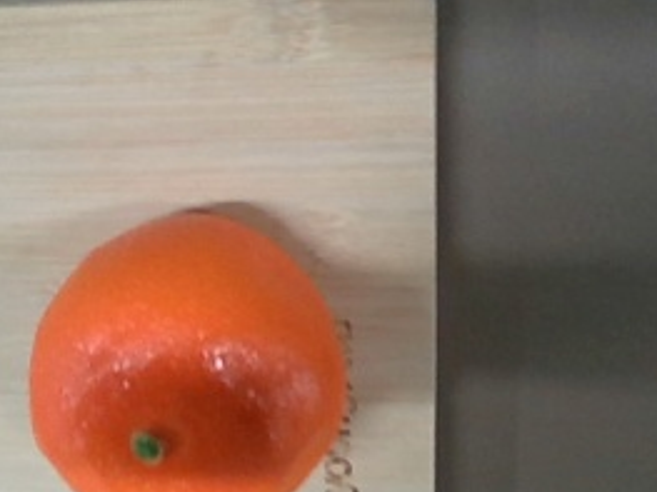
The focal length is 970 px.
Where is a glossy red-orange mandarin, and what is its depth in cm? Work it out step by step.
Pixel: (193, 370)
Edge pixels: (74, 491), (298, 267)
Size in the image = √((298 - 74)² + (491 - 267)²) = 317 px
Real size ≈ 7.3 cm
Distance from the camera = focal length · real size / size in the image = 970 · 7.3 / 317 = 22.3 cm
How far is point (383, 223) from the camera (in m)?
0.244
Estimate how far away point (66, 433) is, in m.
0.215
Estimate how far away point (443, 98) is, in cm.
24.2
